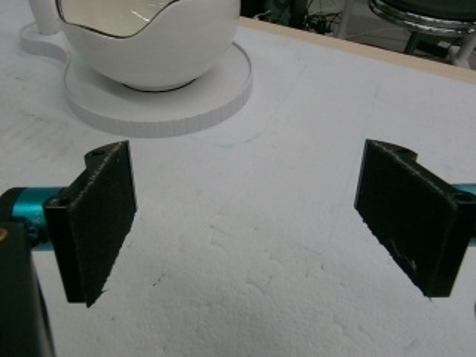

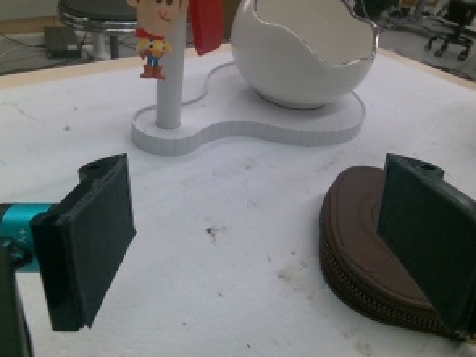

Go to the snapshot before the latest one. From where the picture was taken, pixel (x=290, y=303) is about 16.0 centimeters away.
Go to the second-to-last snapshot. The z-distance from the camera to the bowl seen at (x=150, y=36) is 19.8 centimeters.
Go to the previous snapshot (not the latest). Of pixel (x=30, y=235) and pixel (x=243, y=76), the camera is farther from pixel (x=243, y=76).
